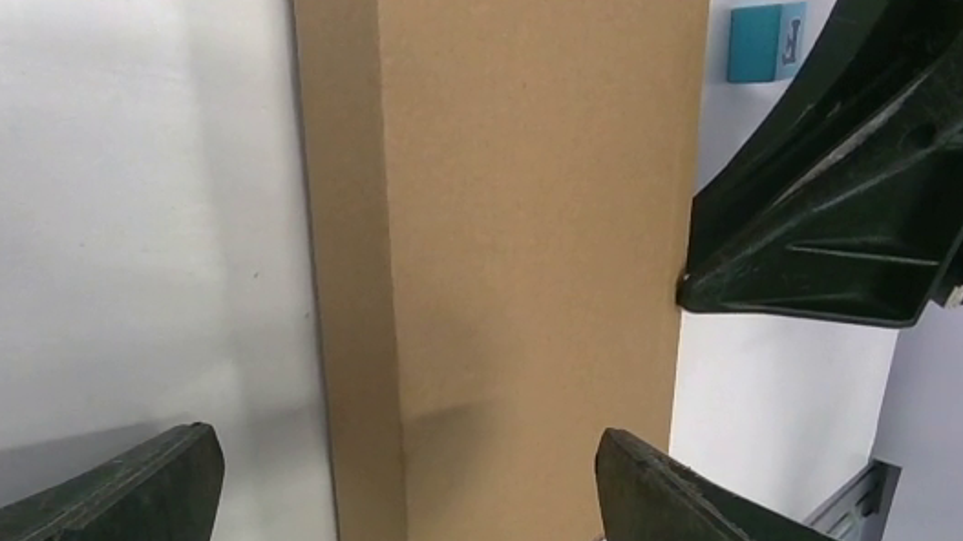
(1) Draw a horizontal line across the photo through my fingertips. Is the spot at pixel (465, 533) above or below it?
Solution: below
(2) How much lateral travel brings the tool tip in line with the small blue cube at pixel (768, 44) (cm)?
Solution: 13.8 cm right
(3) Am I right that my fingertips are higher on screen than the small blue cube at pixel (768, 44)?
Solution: no
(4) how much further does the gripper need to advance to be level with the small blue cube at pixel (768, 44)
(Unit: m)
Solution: around 0.196 m
